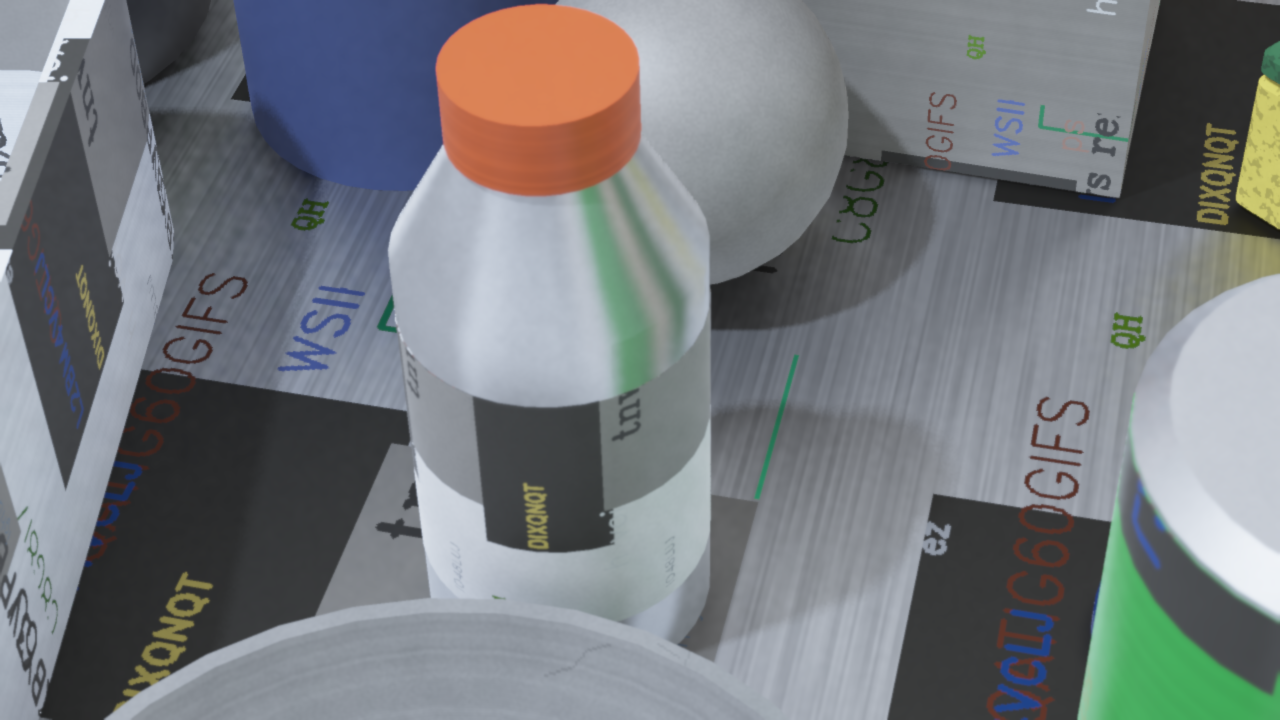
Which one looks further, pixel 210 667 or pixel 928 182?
pixel 928 182

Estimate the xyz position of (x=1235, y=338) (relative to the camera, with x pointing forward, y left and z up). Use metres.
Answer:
(0.288, -0.073, 0.003)

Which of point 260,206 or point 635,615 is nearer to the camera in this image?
point 635,615

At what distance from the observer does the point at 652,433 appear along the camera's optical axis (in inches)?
14.59

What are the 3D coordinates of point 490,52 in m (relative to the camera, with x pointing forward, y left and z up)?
(0.348, 0.022, 0.046)

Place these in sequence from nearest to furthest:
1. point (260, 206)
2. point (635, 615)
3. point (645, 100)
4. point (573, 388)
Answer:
1. point (573, 388)
2. point (635, 615)
3. point (645, 100)
4. point (260, 206)

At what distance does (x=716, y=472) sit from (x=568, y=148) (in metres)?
0.118

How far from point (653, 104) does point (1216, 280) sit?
0.417 feet

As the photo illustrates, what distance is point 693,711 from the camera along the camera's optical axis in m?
0.368

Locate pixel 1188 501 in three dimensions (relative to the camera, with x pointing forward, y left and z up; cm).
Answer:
(27.0, -6.3, -1.6)

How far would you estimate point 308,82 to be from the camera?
490mm

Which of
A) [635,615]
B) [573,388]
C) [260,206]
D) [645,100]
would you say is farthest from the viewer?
[260,206]

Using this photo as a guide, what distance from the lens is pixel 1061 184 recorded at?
0.498m

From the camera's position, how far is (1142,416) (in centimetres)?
28.2

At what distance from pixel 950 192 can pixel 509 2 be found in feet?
0.334

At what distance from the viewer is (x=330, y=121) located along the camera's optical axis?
19.48 inches

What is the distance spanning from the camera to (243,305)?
479mm

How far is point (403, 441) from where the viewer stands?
0.449 m

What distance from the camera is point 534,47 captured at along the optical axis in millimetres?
348

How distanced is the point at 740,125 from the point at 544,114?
104 mm

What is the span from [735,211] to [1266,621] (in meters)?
0.195

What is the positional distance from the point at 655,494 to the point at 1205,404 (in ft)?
0.398
